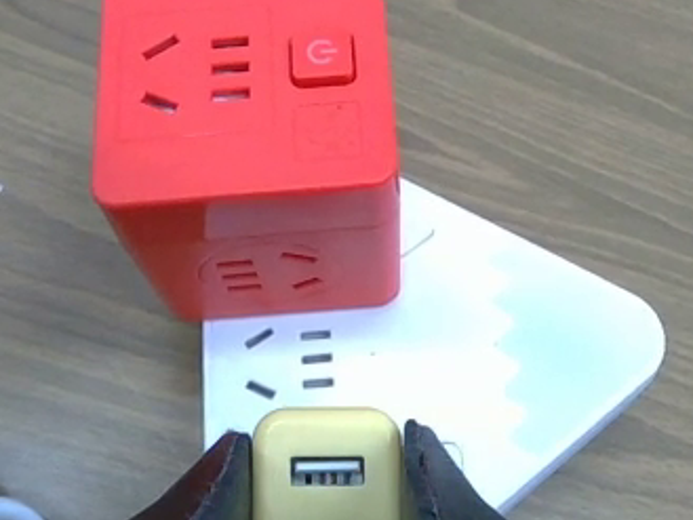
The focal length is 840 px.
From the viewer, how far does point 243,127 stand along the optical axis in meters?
0.15

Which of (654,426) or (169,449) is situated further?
(654,426)

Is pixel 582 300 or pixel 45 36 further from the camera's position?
pixel 45 36

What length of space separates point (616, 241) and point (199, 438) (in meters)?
0.14

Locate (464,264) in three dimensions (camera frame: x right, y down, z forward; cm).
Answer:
(2.9, 0.1, 20.6)

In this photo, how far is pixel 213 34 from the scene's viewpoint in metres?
0.16

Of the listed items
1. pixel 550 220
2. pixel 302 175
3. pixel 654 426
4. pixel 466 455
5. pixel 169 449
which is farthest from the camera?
pixel 550 220

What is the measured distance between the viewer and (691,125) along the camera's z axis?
28.9 cm

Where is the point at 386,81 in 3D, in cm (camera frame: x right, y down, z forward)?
(0.8, -3.3, 16.1)

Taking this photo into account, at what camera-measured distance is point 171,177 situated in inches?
5.83

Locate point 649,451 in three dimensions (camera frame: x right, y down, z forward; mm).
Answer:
(88, 56, 236)

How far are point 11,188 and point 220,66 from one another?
11.1 cm

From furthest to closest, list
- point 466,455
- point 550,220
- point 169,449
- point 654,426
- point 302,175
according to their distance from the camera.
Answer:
point 550,220, point 654,426, point 169,449, point 466,455, point 302,175

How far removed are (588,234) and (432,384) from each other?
0.10 m

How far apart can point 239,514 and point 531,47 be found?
219mm

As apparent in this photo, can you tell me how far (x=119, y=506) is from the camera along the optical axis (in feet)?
0.69

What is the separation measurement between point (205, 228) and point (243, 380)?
48 millimetres

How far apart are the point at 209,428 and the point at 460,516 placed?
100mm

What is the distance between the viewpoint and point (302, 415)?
13.6cm

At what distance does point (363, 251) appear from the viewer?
0.563 feet

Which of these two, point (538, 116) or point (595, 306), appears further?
point (538, 116)

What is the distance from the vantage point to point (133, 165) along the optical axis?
0.15 meters

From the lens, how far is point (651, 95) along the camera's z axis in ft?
0.96
